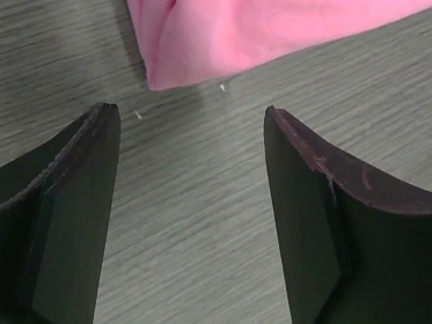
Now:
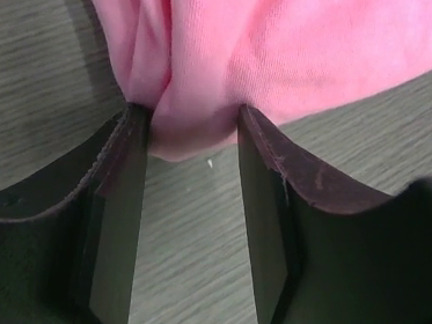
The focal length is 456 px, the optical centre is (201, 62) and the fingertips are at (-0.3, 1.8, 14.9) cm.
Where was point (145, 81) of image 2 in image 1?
[155, 0]
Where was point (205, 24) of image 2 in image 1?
out of view
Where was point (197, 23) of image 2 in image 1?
out of view
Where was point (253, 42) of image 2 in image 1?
out of view
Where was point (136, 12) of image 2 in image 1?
out of view
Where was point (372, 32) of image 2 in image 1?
out of view
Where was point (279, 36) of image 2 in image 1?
out of view
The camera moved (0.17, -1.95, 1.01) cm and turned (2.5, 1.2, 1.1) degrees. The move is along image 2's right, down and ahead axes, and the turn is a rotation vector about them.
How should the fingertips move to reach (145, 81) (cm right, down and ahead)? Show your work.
Match in image 1: (155, 0)
Lens distortion: small
With the camera's turn undone = (155, 0) rotated by (-2.5, -1.2, -1.1) degrees = (145, 21)
Shift in y = 21 − 81 = -60 px
Pixels from centre = 21 − 62 = -41 px
Depth = (focal length × move down − pixels from centre × move ahead) / shift = (456 × (-1.95) − (-41) × 1.01) / (-60) = (-889.2 − (-41.41)) / (-60) = -847.79 / (-60) = 14.1 cm
Right of the camera = (x − centre x) × depth / focal length = (145 − 201) × 14.1 / 456 = -1.7 cm
Down from the camera = (y − centre y) × depth / focal length = (81 − 62) × 14.1 / 456 = 0.6 cm
From the fingertips = (right, down, depth) − fingertips = (-1.7, 0.6, 14.1) − (-0.3, 1.8, 14.9) = (-1.4, -1.2, -0.8) cm
Between the fingers? maybe
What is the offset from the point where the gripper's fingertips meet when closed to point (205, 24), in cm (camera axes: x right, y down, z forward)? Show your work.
Match in image 1: out of view, so can't triangulate
Depth by eye ≈ 13.2 cm
Right of the camera = (x − centre x) × depth / focal length = (205 − 201) × 13.2 / 456 = 0.1 cm
Down from the camera = (y − centre y) × depth / focal length = (24 − 62) × 13.2 / 456 = -1.1 cm
From the fingertips = (right, down, depth) − fingertips = (0.1, -1.1, 13.2) − (-0.3, 1.8, 14.9) = (0.4, -2.9, -1.7) cm
Between the fingers? no
